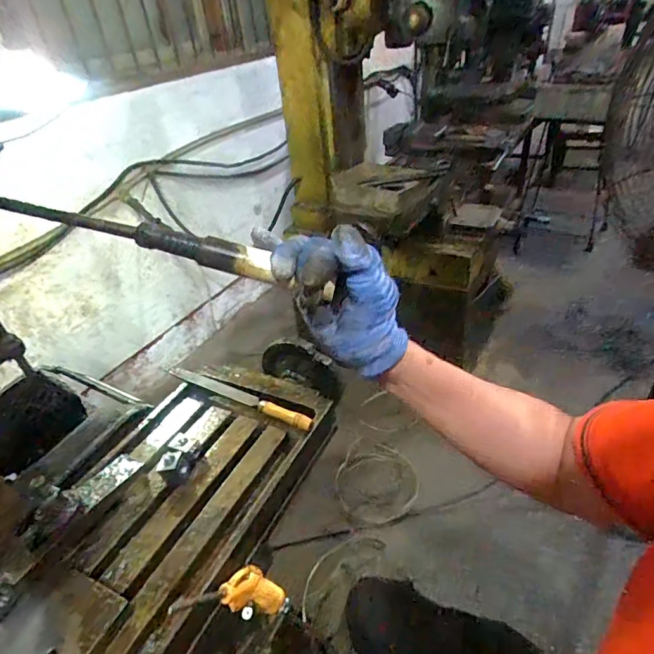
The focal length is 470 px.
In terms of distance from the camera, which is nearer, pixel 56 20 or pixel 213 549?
pixel 213 549

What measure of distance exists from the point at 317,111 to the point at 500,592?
1.53m

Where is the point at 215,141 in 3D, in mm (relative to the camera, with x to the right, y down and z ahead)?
(-497, -824, 2086)

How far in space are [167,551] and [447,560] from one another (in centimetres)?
108.5

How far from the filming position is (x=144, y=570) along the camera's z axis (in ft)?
1.58

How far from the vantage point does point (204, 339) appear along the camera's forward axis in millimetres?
2317

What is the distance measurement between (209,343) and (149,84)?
1.16 meters

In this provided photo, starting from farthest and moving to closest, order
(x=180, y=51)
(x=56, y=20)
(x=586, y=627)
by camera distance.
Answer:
(x=180, y=51)
(x=56, y=20)
(x=586, y=627)

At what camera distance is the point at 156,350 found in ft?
6.87

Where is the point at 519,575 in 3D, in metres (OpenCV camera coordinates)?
(0.544, 0.702, 1.328)

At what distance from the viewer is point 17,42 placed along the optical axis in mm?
1573

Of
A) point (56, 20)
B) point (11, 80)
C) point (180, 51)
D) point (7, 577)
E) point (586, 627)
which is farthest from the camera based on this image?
point (180, 51)

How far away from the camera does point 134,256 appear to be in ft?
6.29

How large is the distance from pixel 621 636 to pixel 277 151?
2.39 m

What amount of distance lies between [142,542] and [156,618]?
3.32 inches

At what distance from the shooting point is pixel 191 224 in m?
2.03

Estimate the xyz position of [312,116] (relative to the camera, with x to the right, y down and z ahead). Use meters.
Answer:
(-0.049, -0.692, 1.542)

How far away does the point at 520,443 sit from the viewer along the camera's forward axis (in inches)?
15.66

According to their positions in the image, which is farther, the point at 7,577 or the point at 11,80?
the point at 11,80

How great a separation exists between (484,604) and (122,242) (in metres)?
1.74

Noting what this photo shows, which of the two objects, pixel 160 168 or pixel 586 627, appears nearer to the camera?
pixel 586 627

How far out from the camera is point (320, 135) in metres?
1.58

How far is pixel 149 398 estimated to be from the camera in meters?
2.08
